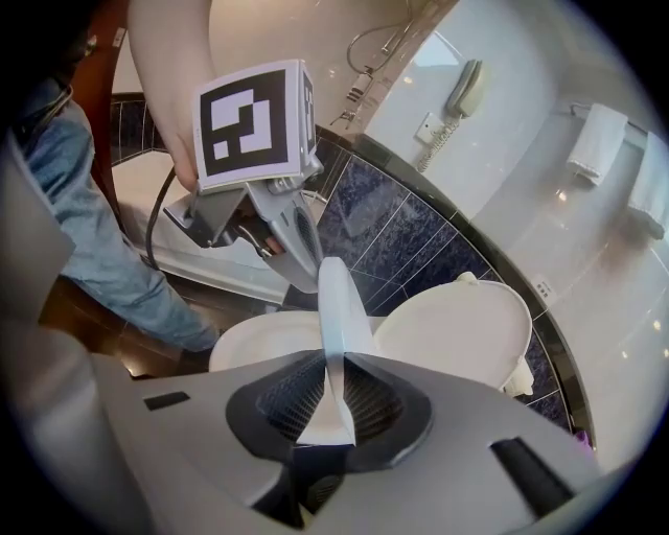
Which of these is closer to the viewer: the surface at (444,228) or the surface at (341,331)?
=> Going with the surface at (341,331).
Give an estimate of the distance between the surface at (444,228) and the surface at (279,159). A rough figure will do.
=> They're about 72 centimeters apart.
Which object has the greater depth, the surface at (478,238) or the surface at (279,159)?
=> The surface at (478,238) is more distant.
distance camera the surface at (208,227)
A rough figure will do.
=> 9 centimeters, roughly.
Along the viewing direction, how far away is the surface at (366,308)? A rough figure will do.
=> I'd say 100 centimeters.
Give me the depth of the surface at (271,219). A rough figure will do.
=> Roughly 10 centimeters from the viewpoint.
